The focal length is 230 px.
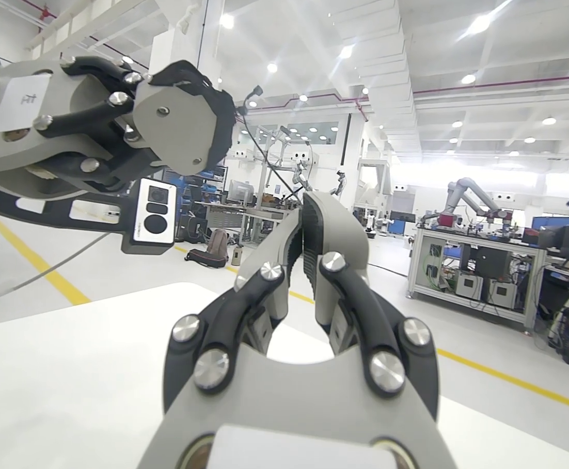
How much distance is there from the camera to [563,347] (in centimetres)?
199.2

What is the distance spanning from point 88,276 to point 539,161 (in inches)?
328.16

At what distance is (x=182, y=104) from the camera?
0.115 metres

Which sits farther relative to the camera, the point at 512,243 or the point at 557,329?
the point at 512,243

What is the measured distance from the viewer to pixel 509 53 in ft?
10.590

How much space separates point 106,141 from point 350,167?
6746mm

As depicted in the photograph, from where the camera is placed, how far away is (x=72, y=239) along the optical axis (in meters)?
3.195

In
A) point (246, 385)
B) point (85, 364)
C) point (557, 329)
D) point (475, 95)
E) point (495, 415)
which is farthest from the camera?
point (475, 95)

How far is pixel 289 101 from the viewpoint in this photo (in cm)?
634.2

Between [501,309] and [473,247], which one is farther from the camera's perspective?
[473,247]

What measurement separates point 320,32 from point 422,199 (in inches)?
184.21

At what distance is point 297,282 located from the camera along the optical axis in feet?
9.723

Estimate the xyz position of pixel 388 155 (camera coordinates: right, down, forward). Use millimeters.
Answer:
(3154, -2400, 6450)

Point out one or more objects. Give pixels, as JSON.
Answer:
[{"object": "zip tie", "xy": [256, 90]}]

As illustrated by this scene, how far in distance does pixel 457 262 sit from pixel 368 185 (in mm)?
3574

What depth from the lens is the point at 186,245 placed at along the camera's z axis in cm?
378.5

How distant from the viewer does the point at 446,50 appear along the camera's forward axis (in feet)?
11.400

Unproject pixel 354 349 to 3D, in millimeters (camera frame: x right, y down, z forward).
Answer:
(20, 32, 68)
